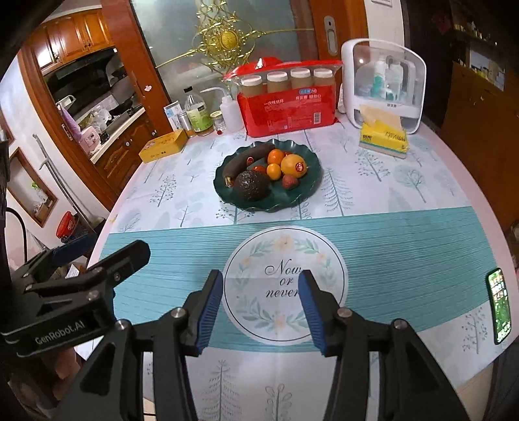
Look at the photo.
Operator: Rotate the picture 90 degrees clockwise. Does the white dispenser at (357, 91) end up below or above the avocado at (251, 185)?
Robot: below
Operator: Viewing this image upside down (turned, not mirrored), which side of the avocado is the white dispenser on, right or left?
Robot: left
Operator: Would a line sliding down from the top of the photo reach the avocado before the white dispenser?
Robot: no
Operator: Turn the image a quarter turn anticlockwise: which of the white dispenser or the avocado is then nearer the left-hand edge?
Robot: the white dispenser
